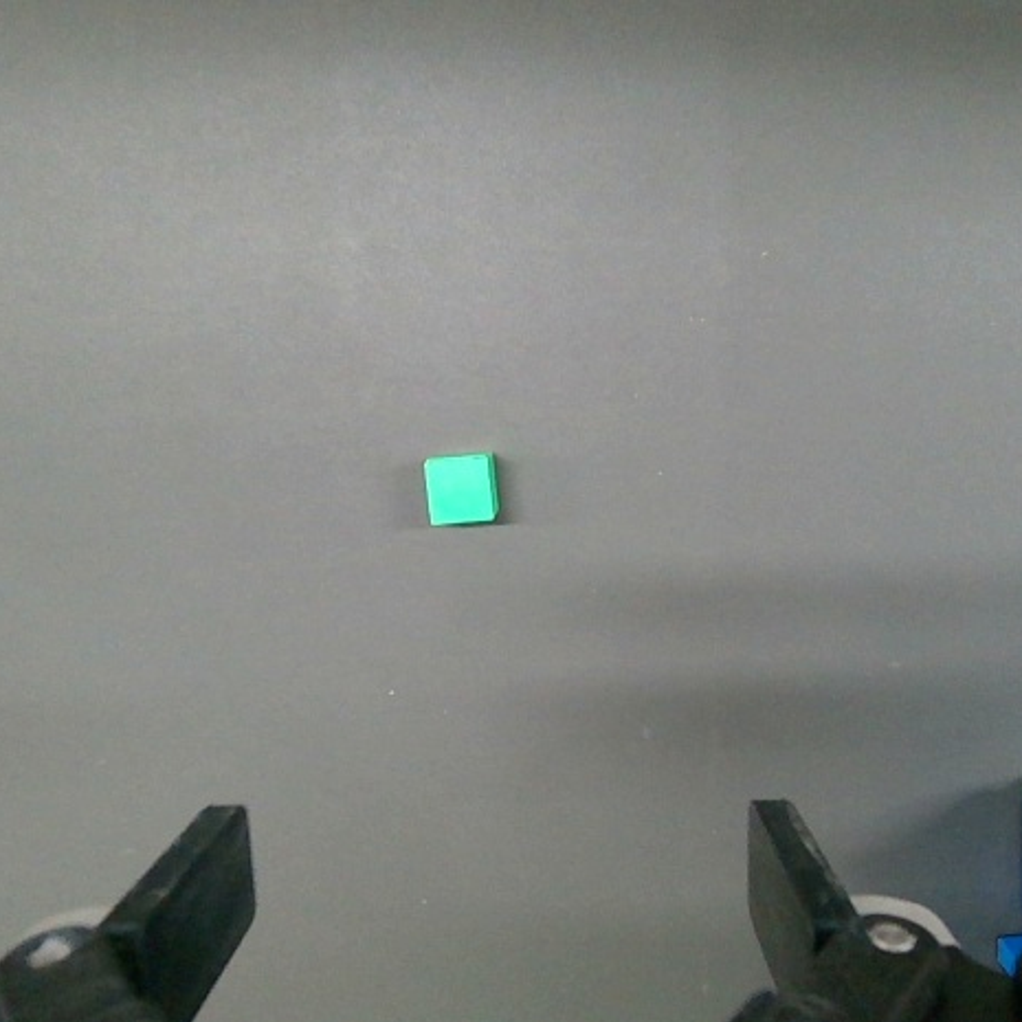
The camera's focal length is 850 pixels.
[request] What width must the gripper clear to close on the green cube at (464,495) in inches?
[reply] 1.5 in
